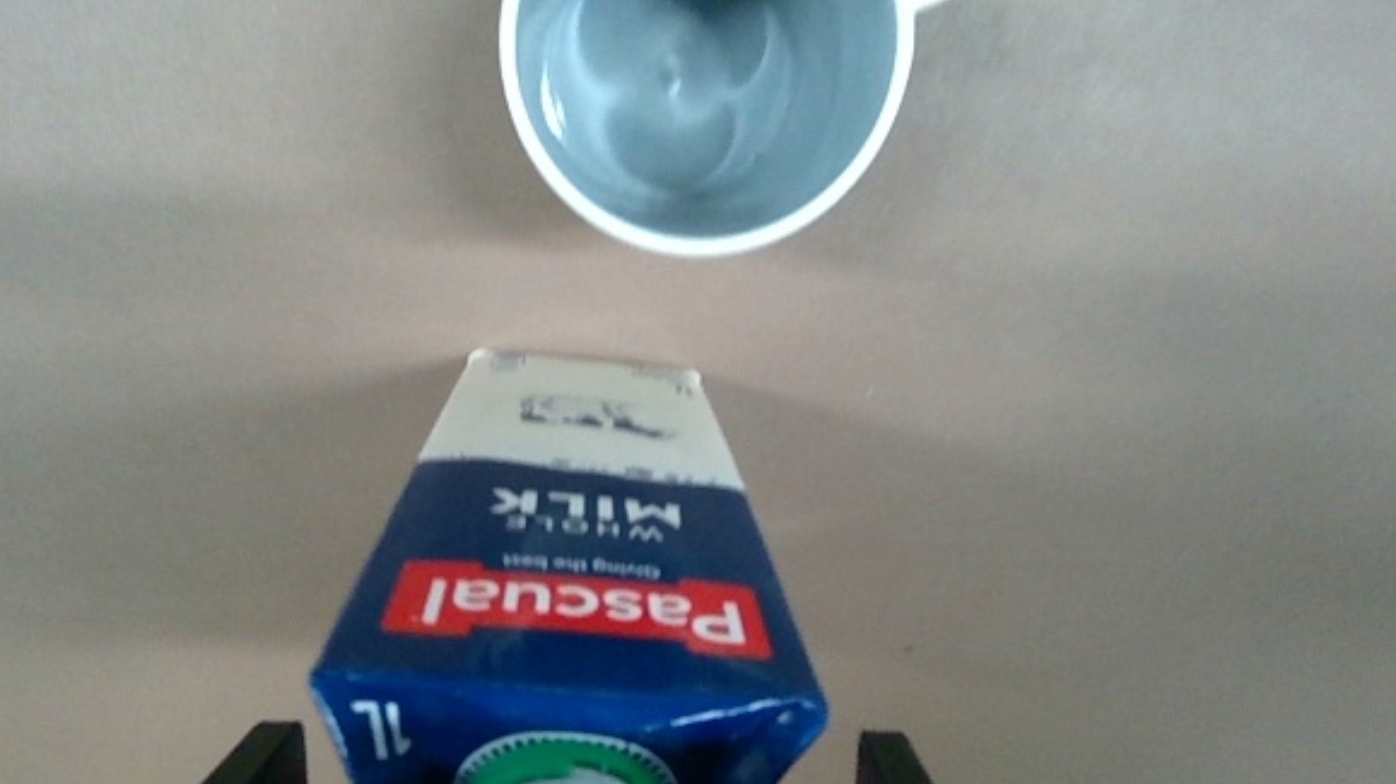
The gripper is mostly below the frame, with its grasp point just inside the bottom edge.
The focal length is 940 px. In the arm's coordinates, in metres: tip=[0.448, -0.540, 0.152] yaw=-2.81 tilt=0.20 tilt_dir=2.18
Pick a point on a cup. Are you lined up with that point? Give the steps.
Cup: pixel (712, 1)
Spot straight below the gripper: (584, 489)
Offset right in the image ≈ 0.042 m
Offset up in the image ≈ 0.149 m
Image right, in the arm's axes = (cos(yaw), sin(yaw)) = (cos(-2.81), sin(-2.81)) = (-0.946, -0.326)
Image up, in the arm's axes = (-sin(yaw), cos(yaw)) = (0.326, -0.946)
Move = offset right × image right + offset up × image up = 0.042 × (-0.946, -0.326) + 0.149 × (0.326, -0.946) = (0.009, -0.155) m
Goal = tip + move = (0.448, -0.540) + (0.009, -0.155) = (0.457, -0.695) m
Length of the move = √(0.009² + (-0.155)²) = 0.155 m
Lined up (within 0.02 m)? 0.155 ≥ 0.02, so no
